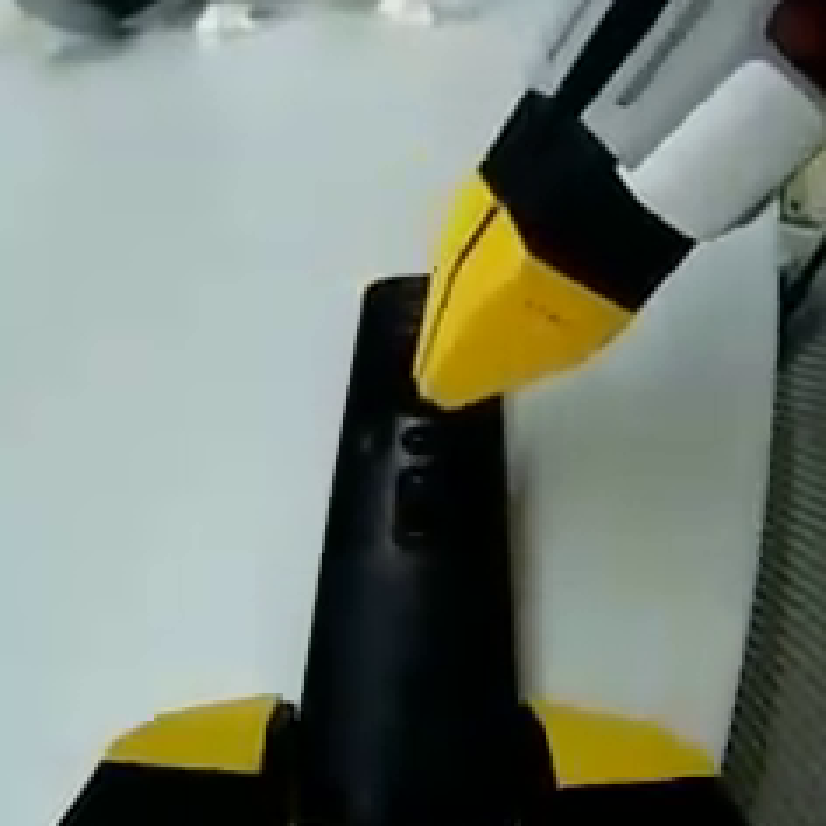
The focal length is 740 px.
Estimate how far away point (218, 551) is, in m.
0.155
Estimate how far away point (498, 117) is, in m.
0.341
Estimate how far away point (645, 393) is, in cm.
19.3
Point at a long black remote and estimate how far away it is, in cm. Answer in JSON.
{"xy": [414, 729], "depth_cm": 10.7}
